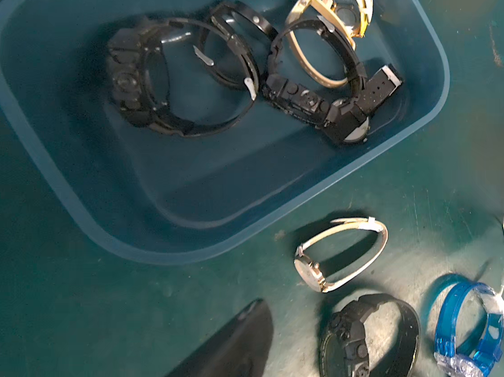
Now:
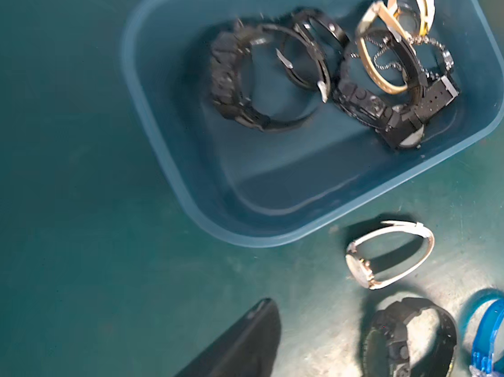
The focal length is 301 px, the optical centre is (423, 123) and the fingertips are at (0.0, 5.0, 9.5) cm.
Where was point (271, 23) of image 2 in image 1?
[183, 17]
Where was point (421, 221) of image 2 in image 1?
[373, 216]
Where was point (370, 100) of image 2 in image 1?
[303, 94]
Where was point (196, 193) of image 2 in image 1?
[104, 215]
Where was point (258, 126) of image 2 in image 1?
[179, 132]
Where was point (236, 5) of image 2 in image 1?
out of view
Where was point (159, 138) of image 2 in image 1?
[41, 154]
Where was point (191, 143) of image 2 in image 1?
[93, 158]
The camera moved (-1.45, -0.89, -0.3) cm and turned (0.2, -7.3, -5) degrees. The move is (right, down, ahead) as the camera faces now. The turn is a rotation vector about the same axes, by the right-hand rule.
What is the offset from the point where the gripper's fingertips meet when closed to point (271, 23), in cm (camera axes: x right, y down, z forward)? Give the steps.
Same point in image 1: (183, 17)
Lens distortion: small
With the camera's turn undone = (183, 17) rotated by (-0.2, 7.3, 5) degrees = (249, 10)
Shift in x = 249 − 271 = -22 px
Pixels from centre = 249 − 423 = -174 px
Depth = (focal length × move right − pixels from centre × move ahead) / shift = (301 × (-1.45) − (-174) × (-0.3)) / (-22) = (-436.45 − 52.2) / (-22) = -488.65 / (-22) = 22.2 cm
Right of the camera ≈ -11.2 cm
Down from the camera ≈ -7.0 cm
From the fingertips = (right, down, depth) − fingertips = (-11.2, -7.0, 22.2) − (0.0, 5.0, 9.5) = (-11.2, -12.0, 12.7) cm
Between the fingers? no
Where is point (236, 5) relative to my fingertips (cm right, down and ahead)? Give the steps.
Same point in image 1: out of view, so can't triangulate
Depth ≈ 20.3 cm
Right of the camera ≈ -12.6 cm
Down from the camera ≈ -7.5 cm
From the fingertips = (right, down, depth) − fingertips = (-12.6, -7.5, 20.3) − (0.0, 5.0, 9.5) = (-12.6, -12.5, 10.8) cm
Between the fingers? no
